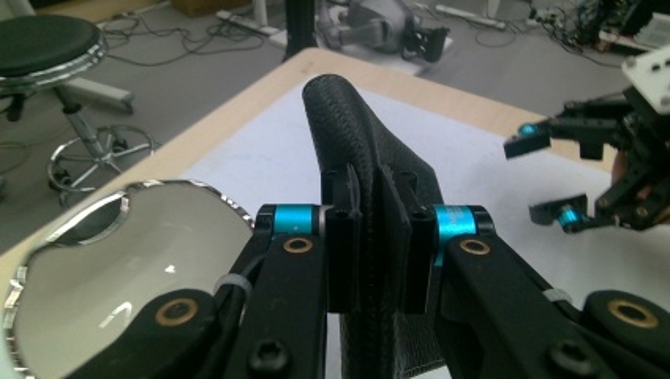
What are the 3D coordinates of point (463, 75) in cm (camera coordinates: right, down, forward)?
(70.1, -62.6, 186.4)

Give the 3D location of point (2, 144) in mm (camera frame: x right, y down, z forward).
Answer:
(-1292, -175, 1323)

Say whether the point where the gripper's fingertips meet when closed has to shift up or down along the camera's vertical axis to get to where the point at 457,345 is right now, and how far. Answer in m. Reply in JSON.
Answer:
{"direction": "down", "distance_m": 0.025}

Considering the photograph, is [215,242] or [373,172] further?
[215,242]

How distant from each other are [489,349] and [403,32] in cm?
195.4

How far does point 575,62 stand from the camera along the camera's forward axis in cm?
203.7

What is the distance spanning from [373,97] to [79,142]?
1271 mm

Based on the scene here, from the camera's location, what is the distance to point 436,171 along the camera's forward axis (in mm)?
392

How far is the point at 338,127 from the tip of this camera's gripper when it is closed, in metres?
0.030

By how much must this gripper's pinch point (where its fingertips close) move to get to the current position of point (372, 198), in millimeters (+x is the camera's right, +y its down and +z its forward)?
(1, -5, -13)

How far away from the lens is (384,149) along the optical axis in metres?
0.129

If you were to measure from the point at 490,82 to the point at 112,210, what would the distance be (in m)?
1.983

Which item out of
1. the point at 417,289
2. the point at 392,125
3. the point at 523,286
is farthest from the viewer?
the point at 392,125

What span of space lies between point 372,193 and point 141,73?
6.469 ft

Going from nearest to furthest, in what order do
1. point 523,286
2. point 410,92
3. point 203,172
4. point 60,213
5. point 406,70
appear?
point 523,286 → point 203,172 → point 410,92 → point 60,213 → point 406,70

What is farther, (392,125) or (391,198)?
(392,125)

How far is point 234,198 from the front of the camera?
349 millimetres

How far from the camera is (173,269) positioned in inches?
9.83

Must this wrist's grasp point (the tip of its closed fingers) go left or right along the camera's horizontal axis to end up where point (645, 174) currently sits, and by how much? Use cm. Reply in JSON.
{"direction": "right", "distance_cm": 20.9}

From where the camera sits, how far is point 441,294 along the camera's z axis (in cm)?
7.9

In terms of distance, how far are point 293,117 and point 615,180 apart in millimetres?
342

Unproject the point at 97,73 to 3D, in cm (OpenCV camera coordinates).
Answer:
(-118.0, -57.7, 168.6)

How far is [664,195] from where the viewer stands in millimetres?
231

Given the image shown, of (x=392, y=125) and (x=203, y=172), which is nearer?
(x=203, y=172)

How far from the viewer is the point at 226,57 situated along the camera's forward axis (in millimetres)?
1859

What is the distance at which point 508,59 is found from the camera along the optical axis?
6.640 feet

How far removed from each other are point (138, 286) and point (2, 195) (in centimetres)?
136.0
